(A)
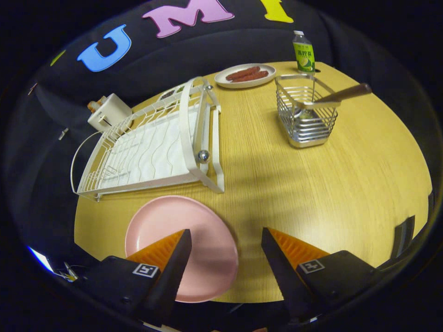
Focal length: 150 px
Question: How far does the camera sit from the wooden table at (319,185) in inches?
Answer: 7.0in

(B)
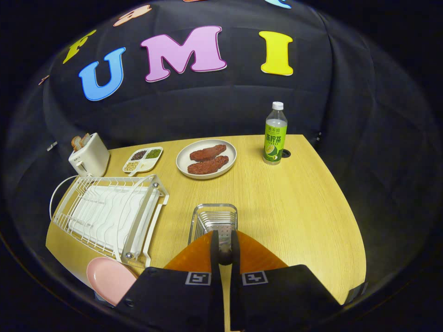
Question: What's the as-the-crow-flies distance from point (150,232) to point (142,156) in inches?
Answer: 14.6in

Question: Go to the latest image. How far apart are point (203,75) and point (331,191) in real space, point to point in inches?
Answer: 26.0in

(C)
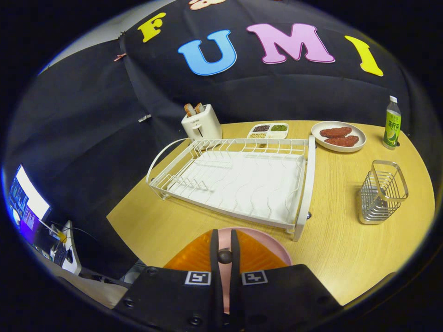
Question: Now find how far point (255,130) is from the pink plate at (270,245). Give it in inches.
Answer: 19.8in

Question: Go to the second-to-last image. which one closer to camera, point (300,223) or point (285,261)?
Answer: point (285,261)

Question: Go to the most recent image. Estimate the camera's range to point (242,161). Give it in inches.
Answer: 17.2in

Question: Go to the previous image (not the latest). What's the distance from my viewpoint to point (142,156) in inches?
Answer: 21.4in

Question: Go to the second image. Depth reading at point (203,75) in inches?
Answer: 20.4in

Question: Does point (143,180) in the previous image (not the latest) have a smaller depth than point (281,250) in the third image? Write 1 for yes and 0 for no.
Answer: 0

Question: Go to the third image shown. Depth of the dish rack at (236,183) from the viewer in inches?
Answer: 14.8in

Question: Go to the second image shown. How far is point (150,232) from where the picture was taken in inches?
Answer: 11.3in

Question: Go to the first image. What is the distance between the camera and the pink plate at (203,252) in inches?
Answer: 6.7in

